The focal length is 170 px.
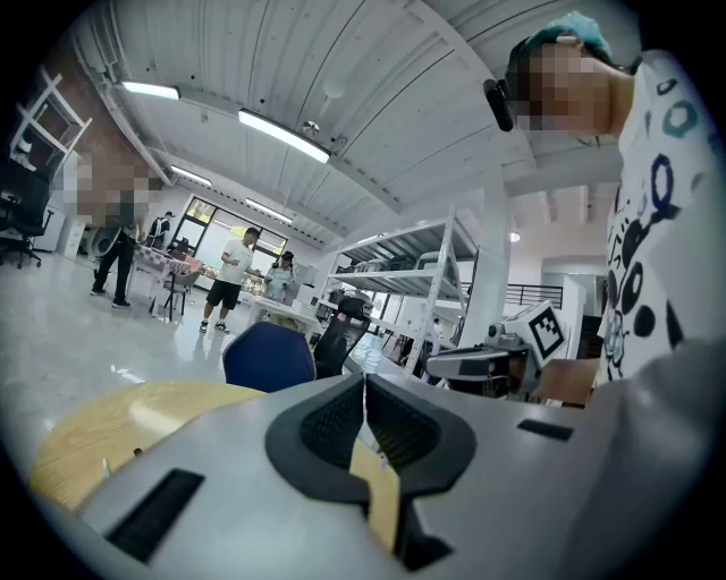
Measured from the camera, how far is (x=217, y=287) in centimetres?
216.4

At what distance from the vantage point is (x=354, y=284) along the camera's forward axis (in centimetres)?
256.7

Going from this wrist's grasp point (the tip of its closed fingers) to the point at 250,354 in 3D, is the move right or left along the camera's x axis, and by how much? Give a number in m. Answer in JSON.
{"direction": "left", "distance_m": 0.538}

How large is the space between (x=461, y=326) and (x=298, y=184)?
3490 mm

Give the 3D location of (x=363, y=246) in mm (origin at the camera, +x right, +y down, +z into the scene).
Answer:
(13, -556, 2188)

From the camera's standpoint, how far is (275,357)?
0.765 meters

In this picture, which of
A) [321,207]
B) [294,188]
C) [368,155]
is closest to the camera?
[368,155]

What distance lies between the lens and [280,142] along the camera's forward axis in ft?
6.261

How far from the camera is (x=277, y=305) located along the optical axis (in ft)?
6.975

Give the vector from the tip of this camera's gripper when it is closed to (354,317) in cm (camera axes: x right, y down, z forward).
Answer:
(-7.8, 19.7, 134.6)

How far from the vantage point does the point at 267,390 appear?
70.1 centimetres

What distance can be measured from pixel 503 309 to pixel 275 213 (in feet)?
14.868

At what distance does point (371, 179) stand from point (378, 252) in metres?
1.166

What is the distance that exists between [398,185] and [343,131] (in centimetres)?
106.0

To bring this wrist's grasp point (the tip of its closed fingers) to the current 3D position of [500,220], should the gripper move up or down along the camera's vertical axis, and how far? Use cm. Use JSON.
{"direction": "up", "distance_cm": 65.7}

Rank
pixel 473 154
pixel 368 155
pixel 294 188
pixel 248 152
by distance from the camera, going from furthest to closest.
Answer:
pixel 294 188 → pixel 248 152 → pixel 368 155 → pixel 473 154

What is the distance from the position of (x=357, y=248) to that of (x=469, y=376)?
2258 mm

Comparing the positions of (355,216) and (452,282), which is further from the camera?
(355,216)

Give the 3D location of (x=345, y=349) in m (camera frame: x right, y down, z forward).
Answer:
(-0.136, 0.482, 1.304)

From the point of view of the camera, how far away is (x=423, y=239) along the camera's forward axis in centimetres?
151.5

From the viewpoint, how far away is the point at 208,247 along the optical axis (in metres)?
3.834

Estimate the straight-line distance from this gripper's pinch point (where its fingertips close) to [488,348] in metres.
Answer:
0.212

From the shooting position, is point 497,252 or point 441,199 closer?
point 497,252

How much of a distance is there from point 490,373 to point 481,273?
53.27 inches

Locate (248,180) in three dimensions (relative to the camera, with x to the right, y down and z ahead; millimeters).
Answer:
(-2473, -2365, 2955)

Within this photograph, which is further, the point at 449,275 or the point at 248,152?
the point at 248,152

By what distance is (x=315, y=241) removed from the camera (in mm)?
5313
